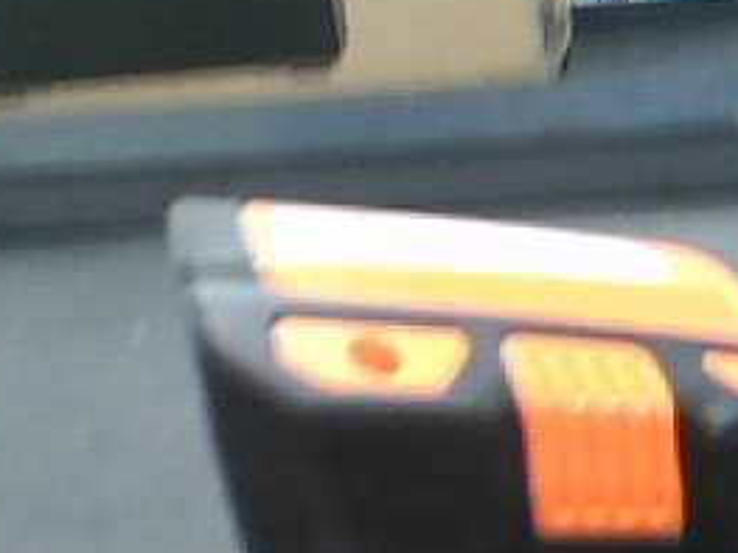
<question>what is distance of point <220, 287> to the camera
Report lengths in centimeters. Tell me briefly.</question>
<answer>Measured from the camera, point <220, 287> is 17.7 cm away.</answer>
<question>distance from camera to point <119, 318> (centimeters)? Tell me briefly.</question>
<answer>The estimated depth of point <119, 318> from the camera is 73.6 cm.</answer>
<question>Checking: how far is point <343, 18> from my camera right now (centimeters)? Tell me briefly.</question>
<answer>The estimated depth of point <343, 18> from the camera is 84.8 cm.</answer>
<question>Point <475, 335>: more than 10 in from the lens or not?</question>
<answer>No</answer>
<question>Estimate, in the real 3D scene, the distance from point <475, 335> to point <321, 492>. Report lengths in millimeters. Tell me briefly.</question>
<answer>The actual distance between point <475, 335> and point <321, 492> is close to 30 mm.</answer>
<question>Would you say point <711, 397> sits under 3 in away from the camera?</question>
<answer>No</answer>
